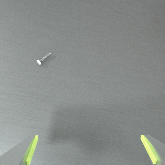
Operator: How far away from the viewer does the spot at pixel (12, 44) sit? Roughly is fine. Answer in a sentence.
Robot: The spot at pixel (12, 44) is at a depth of 24 centimeters.
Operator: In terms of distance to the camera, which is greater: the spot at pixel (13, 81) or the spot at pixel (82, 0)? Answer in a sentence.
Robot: Out of the spot at pixel (13, 81) and the spot at pixel (82, 0), the one further from the camera is the spot at pixel (82, 0).
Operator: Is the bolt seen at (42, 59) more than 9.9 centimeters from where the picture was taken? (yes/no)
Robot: Yes
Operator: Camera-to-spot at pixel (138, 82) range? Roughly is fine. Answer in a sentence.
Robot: The estimated depth of the spot at pixel (138, 82) from the camera is 26 centimeters.
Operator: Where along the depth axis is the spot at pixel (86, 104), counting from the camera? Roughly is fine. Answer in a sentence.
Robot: From the viewpoint of this photo, the spot at pixel (86, 104) is 24 centimeters away.
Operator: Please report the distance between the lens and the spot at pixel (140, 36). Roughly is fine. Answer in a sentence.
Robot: The distance from the camera to the spot at pixel (140, 36) is 28 centimeters.
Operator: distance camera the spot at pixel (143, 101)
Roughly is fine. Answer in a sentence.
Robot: Along the camera's viewing axis, the spot at pixel (143, 101) is 25 centimeters out.
